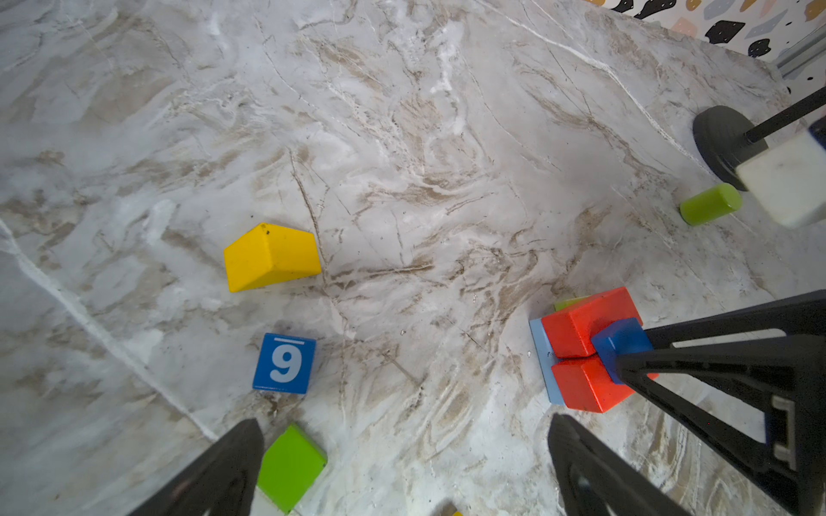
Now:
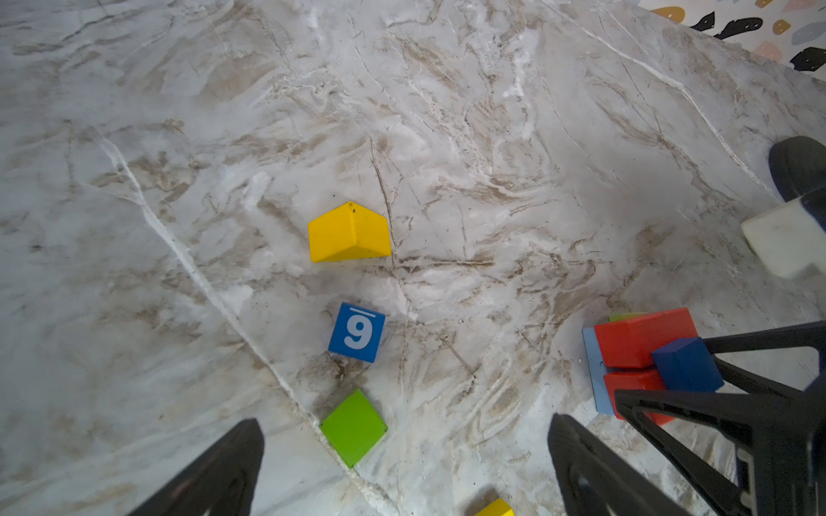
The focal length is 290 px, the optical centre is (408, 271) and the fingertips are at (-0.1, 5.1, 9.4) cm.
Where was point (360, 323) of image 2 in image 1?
[287, 353]
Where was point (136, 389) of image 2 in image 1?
[22, 470]
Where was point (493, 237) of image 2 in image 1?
[430, 239]
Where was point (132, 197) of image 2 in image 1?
[3, 246]
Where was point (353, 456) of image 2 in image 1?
[290, 498]
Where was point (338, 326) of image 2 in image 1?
[262, 360]
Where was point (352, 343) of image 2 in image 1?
[280, 377]
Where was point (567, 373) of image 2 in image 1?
[517, 368]
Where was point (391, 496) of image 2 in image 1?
out of view
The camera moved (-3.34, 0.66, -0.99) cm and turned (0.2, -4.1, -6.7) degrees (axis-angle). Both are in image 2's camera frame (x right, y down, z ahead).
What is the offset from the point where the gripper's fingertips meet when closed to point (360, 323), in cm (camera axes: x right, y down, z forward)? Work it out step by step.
Same point in image 1: (287, 353)
Lens distortion: small
With the camera's turn undone = (287, 353) rotated by (-0.2, 4.1, 6.7) degrees = (302, 339)
Disparity in x = 302 − 360 = -58 px
Pixels from centre = 302 − 408 = -106 px
Depth = (focal length × move right − pixels from centre × move ahead) ÷ disparity = (290 × (-3.34) − (-106) × (-0.99)) ÷ (-58) = (-968.6 − 104.94) ÷ (-58) = -1073.54 ÷ (-58) = 18.5 cm
Right of the camera ≈ -3.1 cm
Down from the camera ≈ 3.1 cm
From the fingertips = (right, down, depth) − fingertips = (-3.1, 3.1, 18.5) − (-0.1, 5.1, 9.4) = (-3.0, -2.0, 9.1) cm
If I closed now, would that point be between the fingertips? no
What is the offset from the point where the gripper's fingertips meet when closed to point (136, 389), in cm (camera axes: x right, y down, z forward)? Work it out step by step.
Same point in image 1: (22, 470)
Lens distortion: small
With the camera's turn undone = (22, 470) rotated by (-0.2, 4.1, 6.7) degrees = (56, 413)
Disparity in x = 56 − 136 = -80 px
Pixels from centre = 56 − 408 = -352 px
Depth = (focal length × move right − pixels from centre × move ahead) ÷ disparity = (290 × (-3.34) − (-352) × (-0.99)) ÷ (-80) = (-968.6 − 348.48) ÷ (-80) = -1317.08 ÷ (-80) = 16.5 cm
Right of the camera ≈ -15.5 cm
Down from the camera ≈ 6.2 cm
From the fingertips = (right, down, depth) − fingertips = (-15.5, 6.2, 16.5) − (-0.1, 5.1, 9.4) = (-15.4, 1.1, 7.1) cm
If I closed now, would that point be between the fingertips? no
